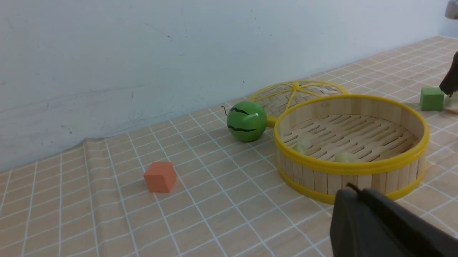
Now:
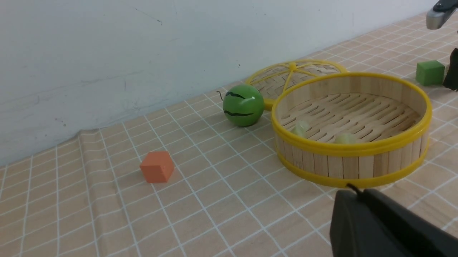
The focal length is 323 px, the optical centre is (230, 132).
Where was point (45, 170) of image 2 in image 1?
[49, 175]
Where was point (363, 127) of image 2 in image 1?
[363, 147]
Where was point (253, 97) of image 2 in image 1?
[257, 114]
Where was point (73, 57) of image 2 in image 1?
[84, 67]
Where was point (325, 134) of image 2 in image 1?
[325, 152]
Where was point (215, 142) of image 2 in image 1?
[218, 156]
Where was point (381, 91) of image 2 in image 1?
[381, 114]
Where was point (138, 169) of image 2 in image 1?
[141, 178]
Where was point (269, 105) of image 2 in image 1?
[272, 122]
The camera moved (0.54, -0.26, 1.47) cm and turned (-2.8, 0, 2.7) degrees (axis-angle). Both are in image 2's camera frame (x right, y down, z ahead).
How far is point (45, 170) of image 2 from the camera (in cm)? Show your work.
Match in image 1: (49, 175)
Lens distortion: small
With the camera's turn undone = (49, 175) rotated by (2.8, 0, -2.7) degrees = (52, 167)
Shift in x = 52 - 45 = 7 px, too small to triangulate
Estimated depth ~ 60.9 cm
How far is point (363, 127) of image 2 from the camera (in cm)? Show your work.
Match in image 1: (363, 147)
Lens distortion: small
With the camera's turn undone = (363, 147) rotated by (2.8, 0, -2.7) degrees = (363, 125)
Shift in y = 125 - 127 = -2 px, too small to triangulate
Estimated depth ~ 47.5 cm
